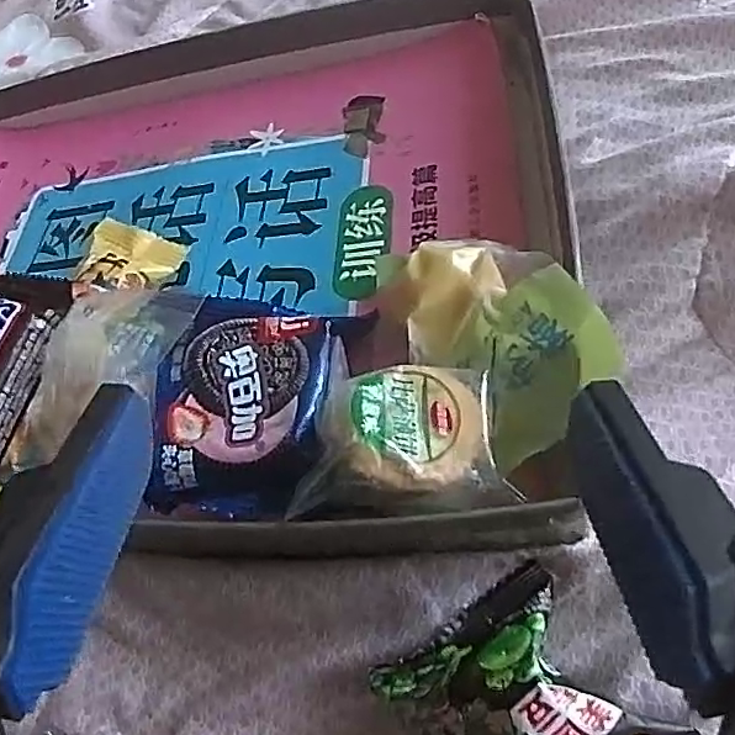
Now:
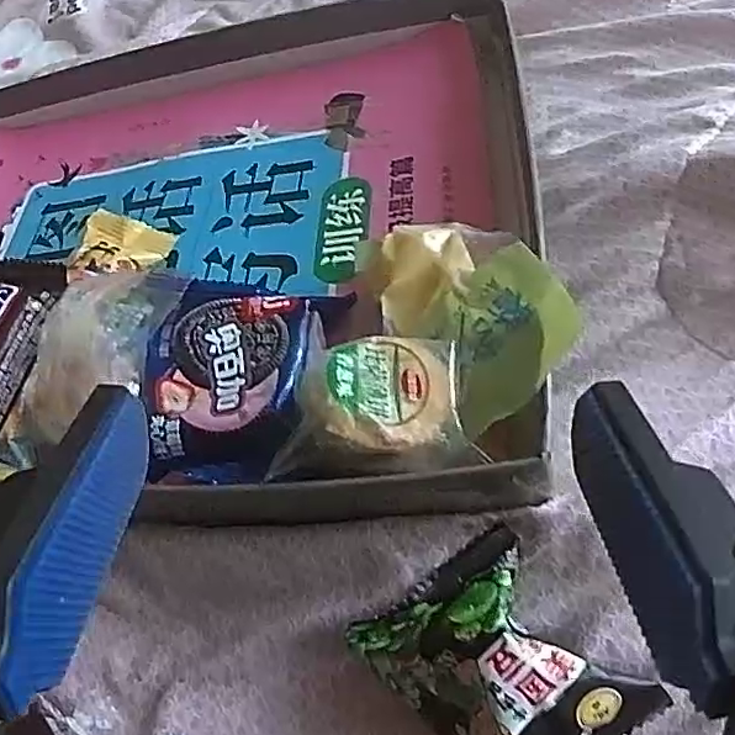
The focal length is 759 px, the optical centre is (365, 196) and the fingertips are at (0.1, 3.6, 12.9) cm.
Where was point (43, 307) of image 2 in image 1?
[48, 326]
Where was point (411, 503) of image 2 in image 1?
[439, 541]
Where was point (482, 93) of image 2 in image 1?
[509, 97]
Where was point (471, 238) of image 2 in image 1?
[503, 258]
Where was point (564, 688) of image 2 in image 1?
out of view
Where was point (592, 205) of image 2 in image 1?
[627, 219]
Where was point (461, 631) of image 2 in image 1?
[493, 679]
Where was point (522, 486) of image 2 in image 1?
[557, 525]
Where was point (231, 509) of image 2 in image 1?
[247, 544]
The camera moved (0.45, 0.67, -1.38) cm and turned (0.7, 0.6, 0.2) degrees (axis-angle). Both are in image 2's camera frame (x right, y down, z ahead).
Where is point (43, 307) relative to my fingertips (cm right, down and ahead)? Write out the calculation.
Same point in image 1: (48, 326)
Lens distortion: large, but it mostly cancels out here
Without the rotation = (48, 326) rotated by (-0.7, -0.6, -0.2) degrees = (38, 337)
Shift in y = 337 - 307 = 30 px
Pixels from centre = 337 - 196 = 141 px
Depth = (focal length × move down - pixels from centre × move ahead) / shift = (759 × 0.67 - 141 × (-1.38)) / 30 = (508.53 - (-194.58)) / 30 = 703.11 / 30 = 23.4 cm
Right of the camera ≈ -10.7 cm
Down from the camera ≈ 3.7 cm
From the fingertips = (right, down, depth) - fingertips = (-10.7, 3.7, 23.4) - (0.1, 3.6, 12.9) = (-10.8, 0.1, 10.5) cm
If I closed now, would that point be between the fingertips? no
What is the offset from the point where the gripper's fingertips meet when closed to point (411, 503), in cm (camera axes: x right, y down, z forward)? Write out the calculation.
Same point in image 1: (439, 541)
Lens distortion: too large to triangulate
Estimated depth ≈ 18.0 cm
Right of the camera ≈ 1.2 cm
Down from the camera ≈ 7.7 cm
From the fingertips = (right, down, depth) - fingertips = (1.2, 7.7, 18.0) - (0.1, 3.6, 12.9) = (1.1, 4.1, 5.1) cm
If I closed now, would that point be between the fingertips? no
